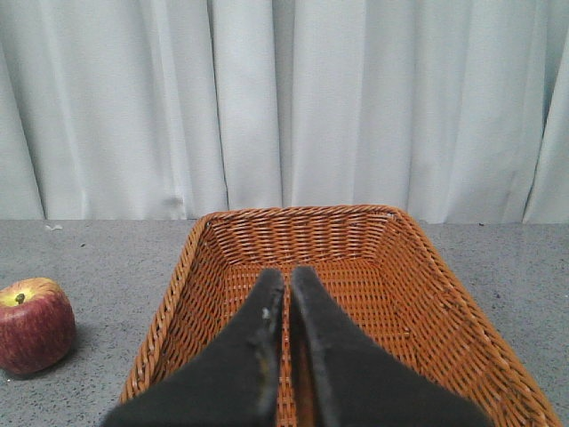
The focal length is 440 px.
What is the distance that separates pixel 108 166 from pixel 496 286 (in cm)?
52.8

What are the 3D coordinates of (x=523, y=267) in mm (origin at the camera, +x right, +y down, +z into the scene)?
(280, 84, 521)

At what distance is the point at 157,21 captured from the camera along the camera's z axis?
0.549m

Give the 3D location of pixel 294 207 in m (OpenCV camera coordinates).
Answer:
(0.011, 0.014, 0.513)

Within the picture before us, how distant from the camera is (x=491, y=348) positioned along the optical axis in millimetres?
291

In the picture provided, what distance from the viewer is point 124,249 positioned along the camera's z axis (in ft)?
1.884

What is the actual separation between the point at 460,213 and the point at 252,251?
315mm

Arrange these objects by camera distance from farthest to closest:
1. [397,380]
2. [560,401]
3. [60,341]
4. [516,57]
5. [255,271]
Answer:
[516,57], [255,271], [60,341], [560,401], [397,380]

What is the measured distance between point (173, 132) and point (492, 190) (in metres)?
0.446

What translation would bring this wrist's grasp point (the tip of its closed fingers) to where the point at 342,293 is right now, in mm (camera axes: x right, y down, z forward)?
(59, 65, 327)

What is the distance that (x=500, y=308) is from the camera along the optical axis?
0.445 metres

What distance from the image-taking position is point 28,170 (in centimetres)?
64.2

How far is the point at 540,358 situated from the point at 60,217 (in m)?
0.645

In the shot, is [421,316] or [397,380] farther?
[421,316]

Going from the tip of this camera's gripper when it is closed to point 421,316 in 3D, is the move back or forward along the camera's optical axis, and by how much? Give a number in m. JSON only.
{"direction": "forward", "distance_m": 0.259}

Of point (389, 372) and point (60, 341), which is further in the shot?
point (60, 341)

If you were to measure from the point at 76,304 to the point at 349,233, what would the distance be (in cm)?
30.6

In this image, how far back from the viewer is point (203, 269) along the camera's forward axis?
43.6 centimetres

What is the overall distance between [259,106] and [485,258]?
0.344m

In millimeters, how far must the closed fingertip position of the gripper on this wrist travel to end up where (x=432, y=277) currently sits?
300

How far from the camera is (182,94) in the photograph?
22.87 inches

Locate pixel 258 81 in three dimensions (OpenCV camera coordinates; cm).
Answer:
(-3.5, -14.8, 56.7)

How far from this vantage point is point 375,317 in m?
0.406

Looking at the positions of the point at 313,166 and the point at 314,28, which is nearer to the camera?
the point at 314,28

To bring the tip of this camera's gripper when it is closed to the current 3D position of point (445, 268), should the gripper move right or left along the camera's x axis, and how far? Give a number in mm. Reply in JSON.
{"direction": "right", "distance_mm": 141}

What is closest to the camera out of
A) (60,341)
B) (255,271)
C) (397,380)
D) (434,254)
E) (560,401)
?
(397,380)

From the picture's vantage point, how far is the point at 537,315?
43.3 centimetres
